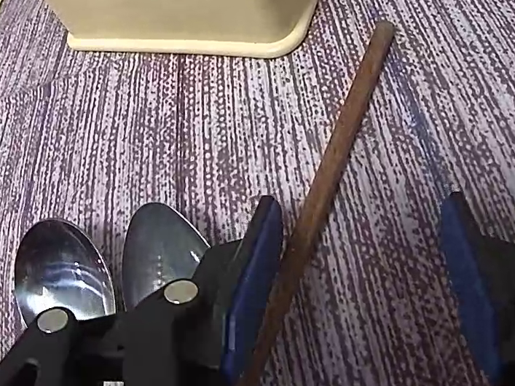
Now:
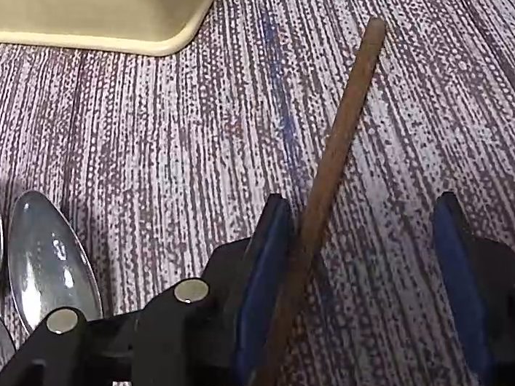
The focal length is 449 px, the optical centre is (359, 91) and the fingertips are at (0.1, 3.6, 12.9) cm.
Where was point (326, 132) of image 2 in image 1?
[459, 126]
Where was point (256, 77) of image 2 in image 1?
[379, 76]
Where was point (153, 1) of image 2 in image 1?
[267, 1]
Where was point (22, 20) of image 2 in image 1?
[106, 25]
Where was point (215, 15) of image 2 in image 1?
[322, 16]
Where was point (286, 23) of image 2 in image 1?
[399, 22]
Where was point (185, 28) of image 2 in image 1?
[295, 29]
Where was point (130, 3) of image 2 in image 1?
[242, 3]
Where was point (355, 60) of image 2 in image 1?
[474, 56]
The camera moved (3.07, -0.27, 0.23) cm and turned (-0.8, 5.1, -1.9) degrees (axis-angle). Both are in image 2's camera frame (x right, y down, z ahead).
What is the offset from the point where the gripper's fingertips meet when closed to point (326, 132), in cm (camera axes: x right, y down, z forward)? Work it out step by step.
Match in image 1: (459, 126)
Lens distortion: small
Without the rotation = (459, 126) rotated by (0.8, -5.1, 1.9) degrees = (417, 122)
Shift in x = 417 - 326 = 91 px
Pixels from centre = 417 - 359 = 58 px
Depth = (focal length * move right - pixels from centre * move ahead) / shift = (449 * 3.07 - 58 * 0.23) / 91 = (1378.43 - 13.34) / 91 = 1365.09 / 91 = 15.0 cm
Right of the camera = (x - centre x) * depth / focal length = (326 - 359) * 15.0 / 449 = -1.1 cm
Down from the camera = (y - centre y) * depth / focal length = (132 - 91) * 15.0 / 449 = 1.4 cm
Offset = (right, down, depth) - fingertips = (-1.1, 1.4, 15.0) - (0.1, 3.6, 12.9) = (-1.2, -2.2, 2.1) cm
Would closing now pinch that exact spot? no
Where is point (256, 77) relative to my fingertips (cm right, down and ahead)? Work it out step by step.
Match in image 1: (379, 76)
Lens distortion: small
Without the rotation = (379, 76) rotated by (0.8, -5.1, 1.9) degrees = (340, 70)
Shift in x = 340 - 256 = 84 px
Pixels from centre = 340 - 359 = -19 px
Depth = (focal length * move right - pixels from centre * move ahead) / shift = (449 * 3.07 - (-19) * 0.23) / 84 = (1378.43 - (-4.37)) / 84 = 1382.8 / 84 = 16.5 cm
Right of the camera = (x - centre x) * depth / focal length = (256 - 359) * 16.5 / 449 = -3.8 cm
Down from the camera = (y - centre y) * depth / focal length = (77 - 91) * 16.5 / 449 = -0.5 cm
Offset = (right, down, depth) - fingertips = (-3.8, -0.5, 16.5) - (0.1, 3.6, 12.9) = (-3.9, -4.1, 3.6) cm
Would closing now pinch that exact spot? no
